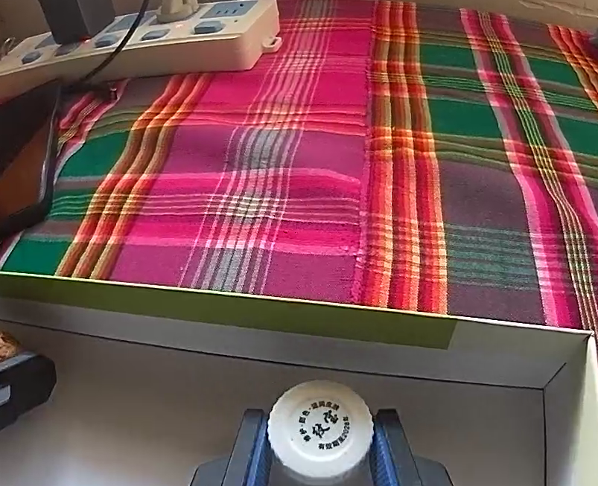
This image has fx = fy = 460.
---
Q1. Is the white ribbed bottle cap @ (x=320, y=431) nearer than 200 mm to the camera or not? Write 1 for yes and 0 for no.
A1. 1

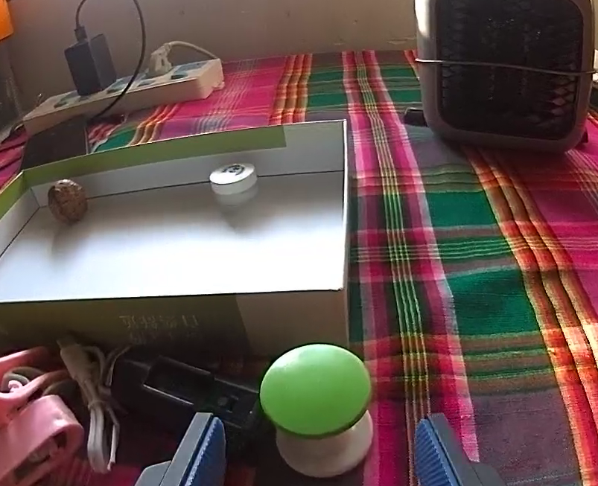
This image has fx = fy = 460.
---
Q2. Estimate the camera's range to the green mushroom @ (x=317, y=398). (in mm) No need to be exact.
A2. 125 mm.

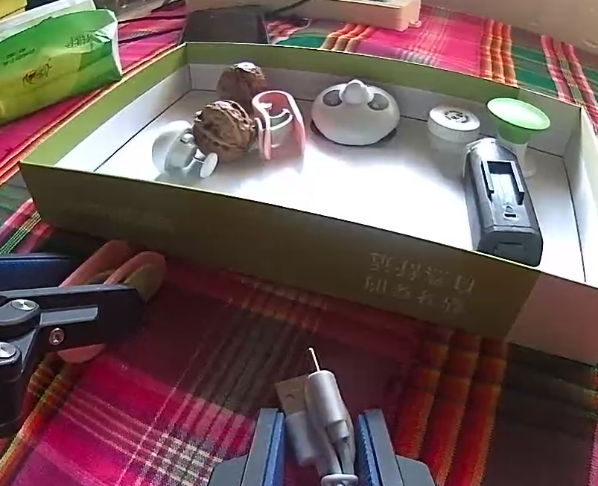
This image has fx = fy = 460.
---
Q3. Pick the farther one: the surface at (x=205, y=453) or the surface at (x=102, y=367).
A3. The surface at (x=102, y=367).

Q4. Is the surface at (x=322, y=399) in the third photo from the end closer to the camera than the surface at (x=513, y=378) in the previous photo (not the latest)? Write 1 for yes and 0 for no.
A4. 1

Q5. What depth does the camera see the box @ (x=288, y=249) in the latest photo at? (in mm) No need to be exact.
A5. 147 mm.

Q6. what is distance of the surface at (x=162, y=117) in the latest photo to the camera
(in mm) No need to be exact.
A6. 260 mm.

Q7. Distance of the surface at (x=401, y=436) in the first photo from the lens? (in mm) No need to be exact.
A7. 99 mm.

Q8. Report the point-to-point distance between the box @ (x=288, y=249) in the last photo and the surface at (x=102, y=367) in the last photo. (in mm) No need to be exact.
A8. 73 mm.

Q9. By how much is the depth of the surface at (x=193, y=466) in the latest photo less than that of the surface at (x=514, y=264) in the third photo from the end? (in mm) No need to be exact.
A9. 44 mm.

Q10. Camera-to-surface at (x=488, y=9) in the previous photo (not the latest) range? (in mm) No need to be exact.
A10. 236 mm.

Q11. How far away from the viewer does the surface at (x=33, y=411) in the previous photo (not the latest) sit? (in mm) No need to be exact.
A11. 140 mm.

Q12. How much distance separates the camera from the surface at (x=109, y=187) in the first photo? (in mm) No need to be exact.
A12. 208 mm.

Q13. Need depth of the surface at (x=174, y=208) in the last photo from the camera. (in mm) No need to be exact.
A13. 153 mm.

